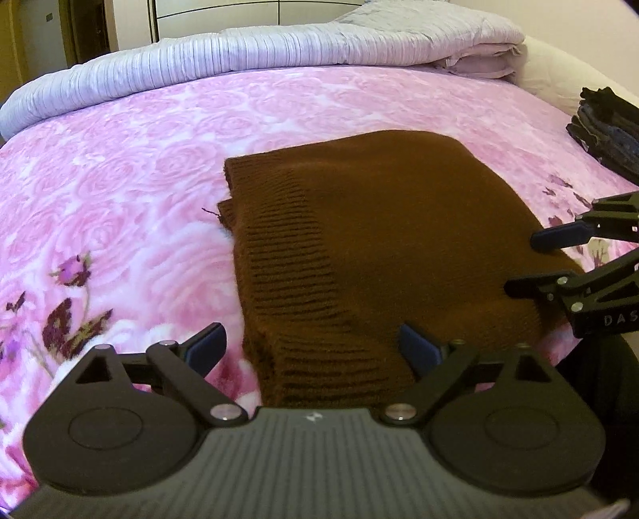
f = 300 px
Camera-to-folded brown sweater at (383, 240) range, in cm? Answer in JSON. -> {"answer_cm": 18.5}
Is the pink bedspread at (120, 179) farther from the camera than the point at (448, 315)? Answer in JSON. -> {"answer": true}
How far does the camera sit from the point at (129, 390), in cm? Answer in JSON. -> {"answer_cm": 6.0}
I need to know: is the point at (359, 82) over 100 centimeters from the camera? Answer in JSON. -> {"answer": false}
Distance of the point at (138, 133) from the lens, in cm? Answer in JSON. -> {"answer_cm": 38.9}
